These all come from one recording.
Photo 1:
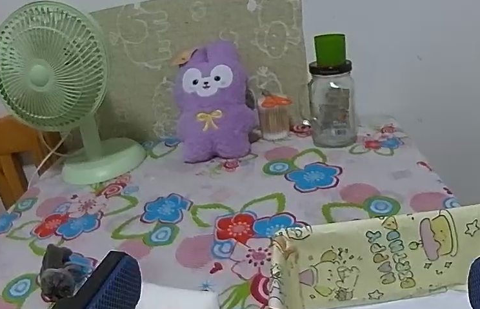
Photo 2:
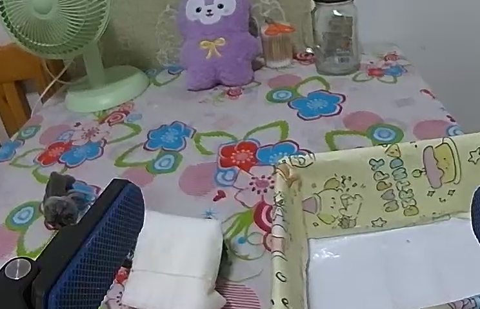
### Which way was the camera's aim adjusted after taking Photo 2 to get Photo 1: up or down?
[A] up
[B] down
[A]

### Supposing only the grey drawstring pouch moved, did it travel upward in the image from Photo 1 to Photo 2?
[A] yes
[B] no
[A]

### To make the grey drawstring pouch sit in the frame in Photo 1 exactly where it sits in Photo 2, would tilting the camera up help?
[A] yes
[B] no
[B]

